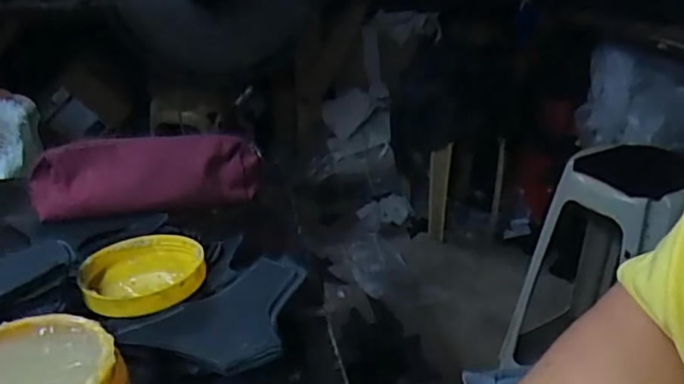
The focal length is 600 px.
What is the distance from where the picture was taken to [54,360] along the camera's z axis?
317 millimetres

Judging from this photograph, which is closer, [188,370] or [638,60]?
[188,370]

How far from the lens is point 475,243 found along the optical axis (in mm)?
1942

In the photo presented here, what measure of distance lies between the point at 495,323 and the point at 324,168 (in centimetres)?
84.5

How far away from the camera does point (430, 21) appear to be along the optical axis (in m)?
1.970

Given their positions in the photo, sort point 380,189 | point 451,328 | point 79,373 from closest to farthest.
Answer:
point 79,373 < point 451,328 < point 380,189

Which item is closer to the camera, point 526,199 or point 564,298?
point 564,298

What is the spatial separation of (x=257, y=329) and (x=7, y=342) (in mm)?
152

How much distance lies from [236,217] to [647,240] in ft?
2.576

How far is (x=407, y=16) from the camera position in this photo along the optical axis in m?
1.976

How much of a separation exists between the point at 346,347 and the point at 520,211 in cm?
83.1

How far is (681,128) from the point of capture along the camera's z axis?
155.8 centimetres

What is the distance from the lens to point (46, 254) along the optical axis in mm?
435

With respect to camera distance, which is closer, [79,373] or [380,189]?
[79,373]

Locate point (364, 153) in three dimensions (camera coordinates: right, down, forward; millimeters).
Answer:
(81, -141, 2160)

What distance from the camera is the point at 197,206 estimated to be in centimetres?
65.1

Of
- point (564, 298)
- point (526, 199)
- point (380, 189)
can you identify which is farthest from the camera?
point (380, 189)

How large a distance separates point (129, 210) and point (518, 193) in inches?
61.42

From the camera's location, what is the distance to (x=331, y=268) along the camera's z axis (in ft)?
5.990

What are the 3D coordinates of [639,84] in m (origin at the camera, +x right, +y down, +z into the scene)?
(0.844, -0.306, 1.690)

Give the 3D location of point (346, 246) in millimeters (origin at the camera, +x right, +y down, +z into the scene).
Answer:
(16, 172, 1891)

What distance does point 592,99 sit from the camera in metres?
1.706

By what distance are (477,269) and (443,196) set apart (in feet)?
0.821
